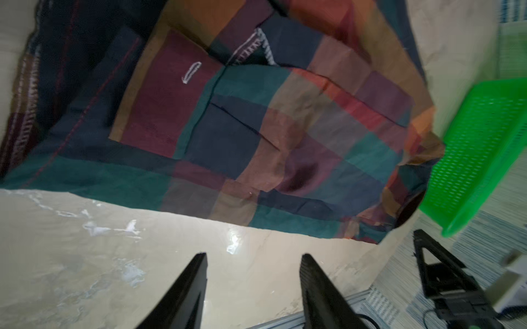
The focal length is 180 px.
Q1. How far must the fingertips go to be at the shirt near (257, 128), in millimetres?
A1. Around 109 mm to the shirt near (257, 128).

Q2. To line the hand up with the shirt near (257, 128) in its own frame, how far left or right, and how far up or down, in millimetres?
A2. Move 5 mm to the right and 35 mm up.

